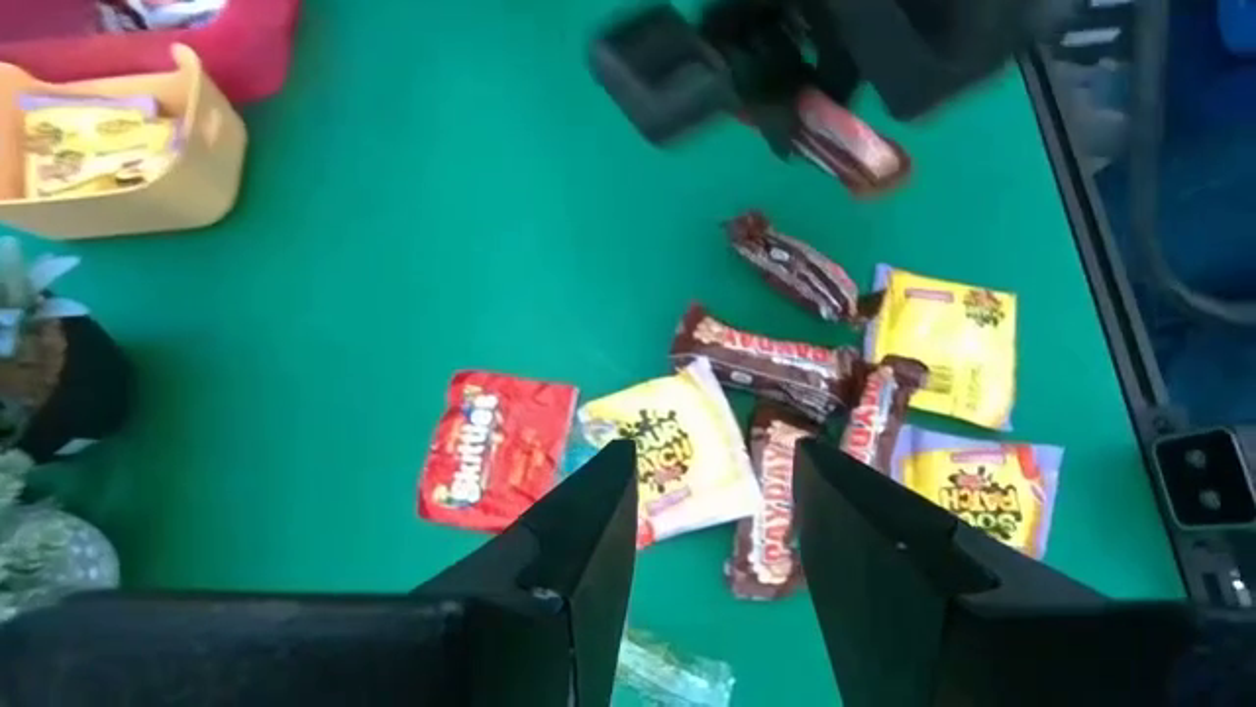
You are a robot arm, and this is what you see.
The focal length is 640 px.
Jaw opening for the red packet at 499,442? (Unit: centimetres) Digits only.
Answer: 7.2
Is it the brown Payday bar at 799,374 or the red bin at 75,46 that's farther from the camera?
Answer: red bin
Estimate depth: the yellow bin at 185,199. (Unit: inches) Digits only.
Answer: 14.7
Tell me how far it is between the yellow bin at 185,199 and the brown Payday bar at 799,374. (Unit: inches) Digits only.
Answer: 14.5
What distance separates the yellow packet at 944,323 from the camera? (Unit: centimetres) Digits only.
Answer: 33.3
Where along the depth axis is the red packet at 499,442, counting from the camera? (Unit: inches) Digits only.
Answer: 13.4
